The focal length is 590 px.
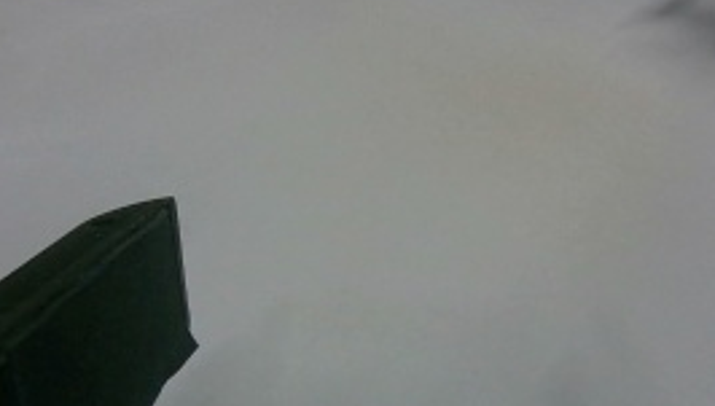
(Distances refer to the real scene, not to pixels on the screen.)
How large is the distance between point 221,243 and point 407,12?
227 mm

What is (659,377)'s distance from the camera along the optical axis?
0.537 ft

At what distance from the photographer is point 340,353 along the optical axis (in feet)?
0.56

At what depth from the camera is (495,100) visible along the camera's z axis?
28.7 cm

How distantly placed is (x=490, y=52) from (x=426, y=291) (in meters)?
0.19

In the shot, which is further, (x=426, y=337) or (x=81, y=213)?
(x=81, y=213)

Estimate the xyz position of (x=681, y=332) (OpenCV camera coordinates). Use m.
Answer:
(0.103, 0.041, 0.176)

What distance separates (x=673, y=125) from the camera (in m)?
0.27

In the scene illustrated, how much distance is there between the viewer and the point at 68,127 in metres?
0.26

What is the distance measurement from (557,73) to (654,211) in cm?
11.6

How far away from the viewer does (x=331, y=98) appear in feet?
0.94

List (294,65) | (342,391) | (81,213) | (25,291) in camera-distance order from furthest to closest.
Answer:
(294,65) → (81,213) → (342,391) → (25,291)

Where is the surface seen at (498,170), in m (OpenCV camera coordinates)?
(0.060, -0.014, 0.242)

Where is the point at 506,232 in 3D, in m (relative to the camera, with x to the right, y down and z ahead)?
(0.056, 0.011, 0.212)

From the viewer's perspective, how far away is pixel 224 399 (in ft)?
0.53

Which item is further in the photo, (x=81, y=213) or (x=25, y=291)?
(x=81, y=213)

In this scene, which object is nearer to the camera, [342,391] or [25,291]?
[25,291]

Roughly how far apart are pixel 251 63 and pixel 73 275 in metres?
0.26

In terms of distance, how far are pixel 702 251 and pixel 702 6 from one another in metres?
0.27

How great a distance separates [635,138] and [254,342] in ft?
0.64

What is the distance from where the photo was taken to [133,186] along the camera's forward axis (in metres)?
0.23

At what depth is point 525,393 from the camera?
0.16 metres

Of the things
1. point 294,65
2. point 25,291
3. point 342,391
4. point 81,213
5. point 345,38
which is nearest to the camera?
point 25,291
